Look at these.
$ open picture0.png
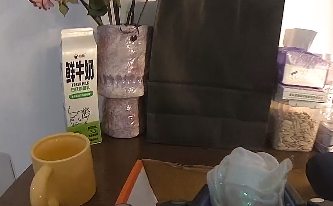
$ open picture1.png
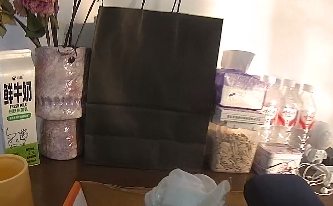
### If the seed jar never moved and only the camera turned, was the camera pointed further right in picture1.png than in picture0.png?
Yes.

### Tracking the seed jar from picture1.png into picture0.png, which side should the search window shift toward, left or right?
Right.

